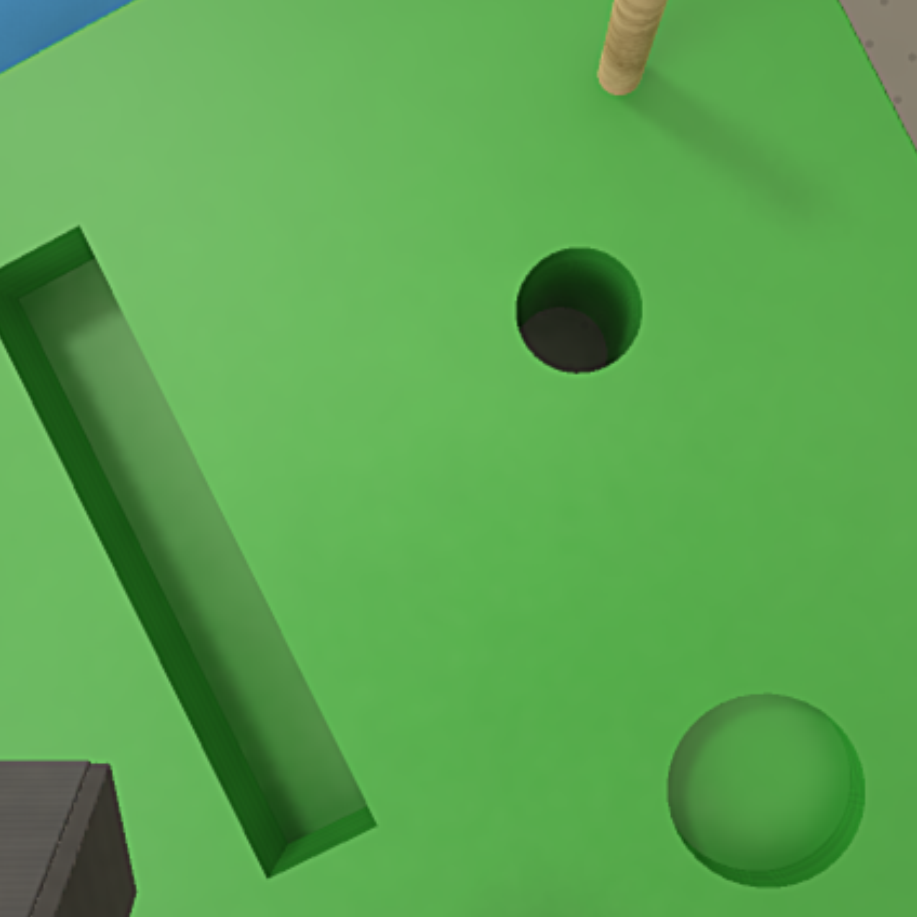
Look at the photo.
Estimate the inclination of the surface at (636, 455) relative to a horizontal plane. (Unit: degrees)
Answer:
About 0°.
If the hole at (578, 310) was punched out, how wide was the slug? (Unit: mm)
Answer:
About 18 millimetres.
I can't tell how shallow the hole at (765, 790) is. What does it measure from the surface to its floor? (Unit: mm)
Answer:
About 6 millimetres.
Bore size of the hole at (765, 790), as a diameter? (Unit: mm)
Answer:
About 28 millimetres.
